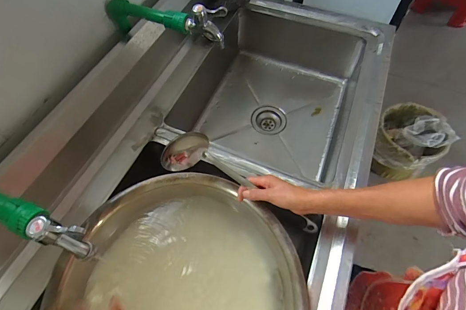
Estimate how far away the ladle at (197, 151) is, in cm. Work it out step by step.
Opposite edges: (160, 158), (318, 227)
True span ≈ 32.1 cm
Span in the image = √((318 − 160)² + (227 − 158)²) = 172 px
Focal length ≈ 290 px
Depth = focal length × true span ÷ span in the image = 290 × 32.1 ÷ 172 = 54.1 cm
